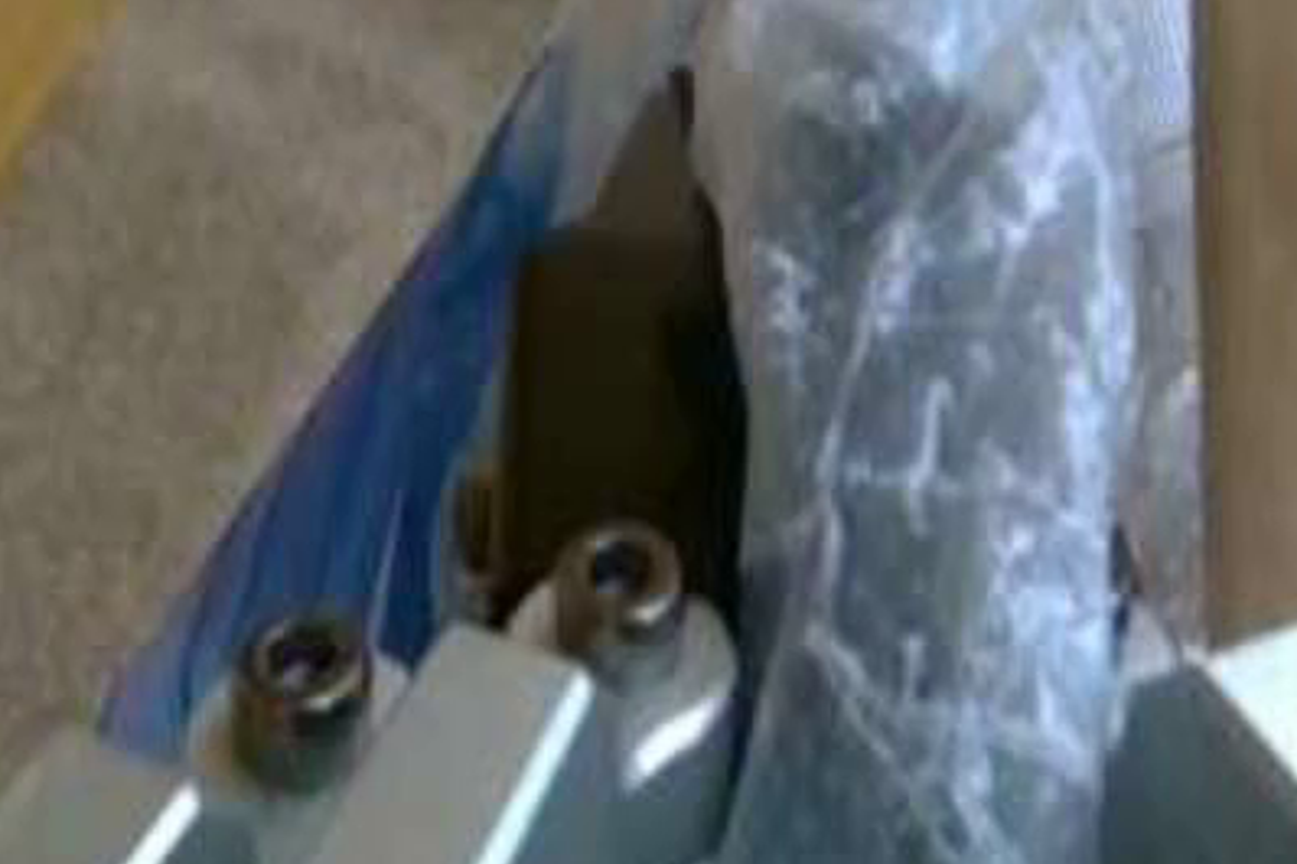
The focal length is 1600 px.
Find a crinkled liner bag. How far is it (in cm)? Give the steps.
Pixel: (907, 109)
Edges: (743, 579), (1108, 596)
Apparent span = sqrt((1108 - 743)**2 + (596 - 579)**2) = 365 px
True span ~ 2.1 cm
Distance from the camera = focal length * true span / apparent span = 1600 * 2.1 / 365 = 9.2 cm
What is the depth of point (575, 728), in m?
0.09
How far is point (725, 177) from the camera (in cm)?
10.5
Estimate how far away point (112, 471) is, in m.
0.47
